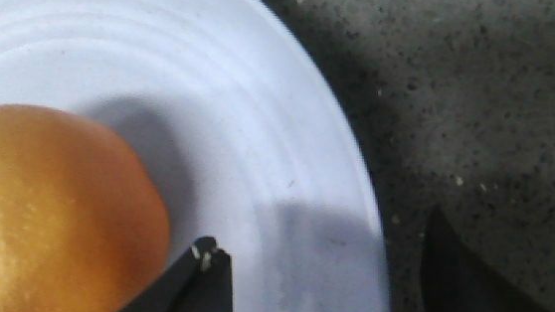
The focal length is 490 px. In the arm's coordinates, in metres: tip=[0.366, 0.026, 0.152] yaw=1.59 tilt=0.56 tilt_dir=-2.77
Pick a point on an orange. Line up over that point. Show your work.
Orange: pixel (83, 219)
Where the gripper would land: (336, 263)
Offset right in the picture ≈ -0.053 m
Offset up in the picture ≈ 0.013 m
Picture right, in the arm's axes = (cos(yaw), sin(yaw)) = (cos(1.59), sin(1.59)) = (-0.019, 1.000)
Picture up, in the arm's axes = (-sin(yaw), cos(yaw)) = (-1.000, -0.019)
Move = offset right × picture right + offset up × picture up = -0.053 × (-0.019, 1.000) + 0.013 × (-1.000, -0.019) = (-0.012, -0.053) m
Target = tip + move = (0.366, 0.026) + (-0.012, -0.053) = (0.354, -0.027) m
Length of the move = √((-0.012)² + (-0.053)²) = 0.054 m
Lined up to begin with (within 0.02 m)? 0.054 ≥ 0.02, so no
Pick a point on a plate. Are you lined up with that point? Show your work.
Plate: pixel (124, 32)
Where the gripper would land: (336, 263)
Offset right in the picture ≈ -0.070 m
Offset up in the picture ≈ 0.073 m
Picture right, in the arm's axes = (cos(yaw), sin(yaw)) = (cos(1.59), sin(1.59)) = (-0.019, 1.000)
Picture up, in the arm's axes = (-sin(yaw), cos(yaw)) = (-1.000, -0.019)
Move = offset right × picture right + offset up × picture up = -0.070 × (-0.019, 1.000) + 0.073 × (-1.000, -0.019) = (-0.072, -0.071) m
Target = tip + move = (0.366, 0.026) + (-0.072, -0.071) = (0.294, -0.045) m
Length of the move = √((-0.072)² + (-0.071)²) = 0.101 m
Lined up (within 0.02 m)? 0.101 ≥ 0.02, so no
